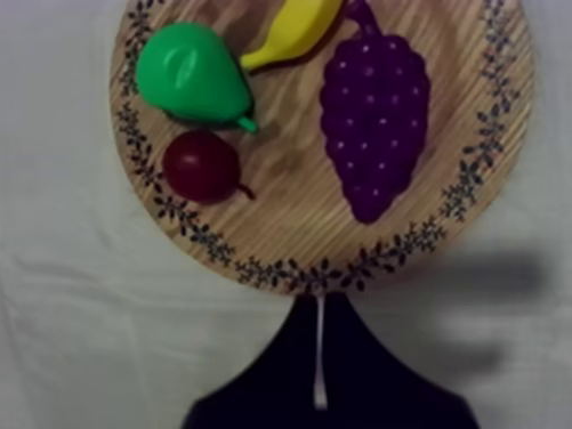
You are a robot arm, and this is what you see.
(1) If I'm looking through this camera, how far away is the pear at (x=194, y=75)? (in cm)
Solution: Approximately 27.3 centimetres.
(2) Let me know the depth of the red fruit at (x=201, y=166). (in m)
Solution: Approximately 0.298 metres.
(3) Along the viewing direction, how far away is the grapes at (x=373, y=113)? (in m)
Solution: Approximately 0.246 metres.
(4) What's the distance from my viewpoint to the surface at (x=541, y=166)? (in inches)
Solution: Approximately 10.3 inches.
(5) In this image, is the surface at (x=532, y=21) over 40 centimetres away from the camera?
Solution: No.
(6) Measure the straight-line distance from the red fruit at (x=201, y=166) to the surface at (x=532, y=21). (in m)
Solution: Approximately 0.253 metres.
